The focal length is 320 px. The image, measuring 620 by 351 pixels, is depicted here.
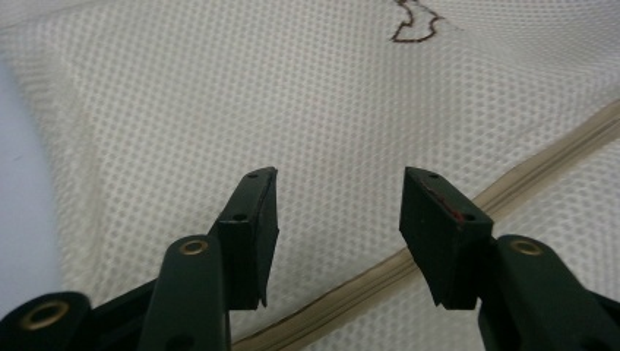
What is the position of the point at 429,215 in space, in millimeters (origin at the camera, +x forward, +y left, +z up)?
(80, -30, -10)

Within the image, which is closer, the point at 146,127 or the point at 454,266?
the point at 454,266

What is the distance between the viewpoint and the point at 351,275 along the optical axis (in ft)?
0.41

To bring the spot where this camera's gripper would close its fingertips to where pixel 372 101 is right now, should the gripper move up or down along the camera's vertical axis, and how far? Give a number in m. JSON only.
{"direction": "up", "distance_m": 0.048}

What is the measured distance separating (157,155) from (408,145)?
0.12 metres

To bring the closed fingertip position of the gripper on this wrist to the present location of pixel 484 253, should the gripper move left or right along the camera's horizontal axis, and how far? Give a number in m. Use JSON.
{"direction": "right", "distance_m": 0.028}

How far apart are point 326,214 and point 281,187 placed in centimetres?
2.4

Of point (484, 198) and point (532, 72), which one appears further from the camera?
point (532, 72)

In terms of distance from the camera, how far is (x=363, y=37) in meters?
0.19

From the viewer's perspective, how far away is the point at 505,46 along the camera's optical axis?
0.673 feet

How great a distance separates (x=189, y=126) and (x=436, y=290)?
13.6 cm

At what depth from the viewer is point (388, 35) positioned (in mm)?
195

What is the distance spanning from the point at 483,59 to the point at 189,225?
18.8cm

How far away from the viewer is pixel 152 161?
0.15m

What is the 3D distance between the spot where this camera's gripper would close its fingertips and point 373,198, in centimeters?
3.6

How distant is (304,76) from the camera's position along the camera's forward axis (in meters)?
0.18

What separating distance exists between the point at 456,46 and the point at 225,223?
0.614 ft

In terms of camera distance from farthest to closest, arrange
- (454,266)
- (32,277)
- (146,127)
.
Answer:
1. (146,127)
2. (32,277)
3. (454,266)

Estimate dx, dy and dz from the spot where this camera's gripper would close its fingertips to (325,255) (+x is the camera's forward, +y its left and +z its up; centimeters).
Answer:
(1.5, 0.3, -2.5)

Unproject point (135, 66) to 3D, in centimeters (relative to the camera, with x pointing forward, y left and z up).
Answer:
(17.2, 9.5, 5.9)

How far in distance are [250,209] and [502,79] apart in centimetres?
17.4

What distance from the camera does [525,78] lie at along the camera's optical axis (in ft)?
0.60

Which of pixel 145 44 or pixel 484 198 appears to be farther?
pixel 145 44

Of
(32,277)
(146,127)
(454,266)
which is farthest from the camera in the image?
(146,127)

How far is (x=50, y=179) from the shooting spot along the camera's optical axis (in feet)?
0.46

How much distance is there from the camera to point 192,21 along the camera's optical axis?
191 millimetres

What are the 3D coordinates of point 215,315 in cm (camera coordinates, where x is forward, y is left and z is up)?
(5.1, 1.5, -2.3)
